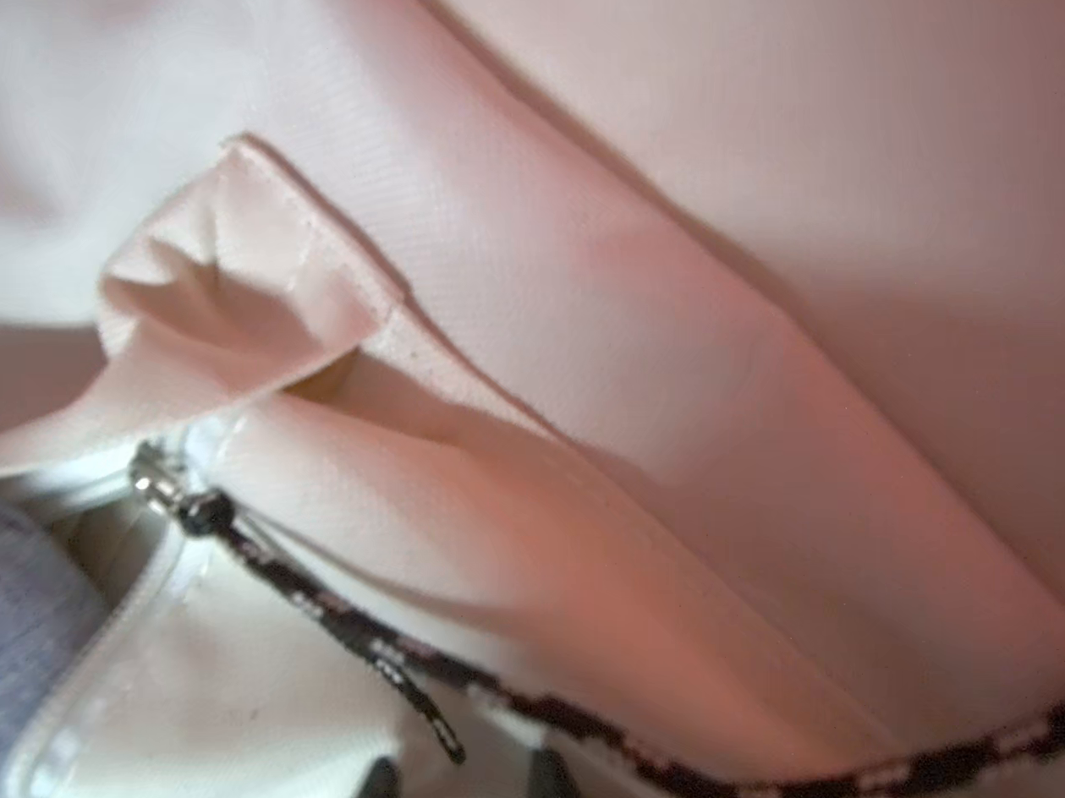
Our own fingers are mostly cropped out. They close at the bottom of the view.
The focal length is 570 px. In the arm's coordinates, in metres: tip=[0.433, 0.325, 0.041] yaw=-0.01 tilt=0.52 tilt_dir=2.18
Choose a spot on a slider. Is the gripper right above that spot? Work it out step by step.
Slider: pixel (161, 485)
Spot straight below the gripper: (461, 782)
Offset right in the picture ≈ -0.041 m
Offset up in the picture ≈ 0.047 m
Picture right, in the arm's axes = (cos(yaw), sin(yaw)) = (cos(-0.01), sin(-0.01)) = (1.000, -0.010)
Picture up, in the arm's axes = (-sin(yaw), cos(yaw)) = (0.010, 1.000)
Move = offset right × picture right + offset up × picture up = -0.041 × (1.000, -0.010) + 0.047 × (0.010, 1.000) = (-0.041, 0.047) m
New position = tip + move = (0.433, 0.325) + (-0.041, 0.047) = (0.392, 0.372) m
Length of the move = √((-0.041)² + 0.047²) = 0.062 m
Lined up (within 0.02 m)? 0.062 ≥ 0.02, so no
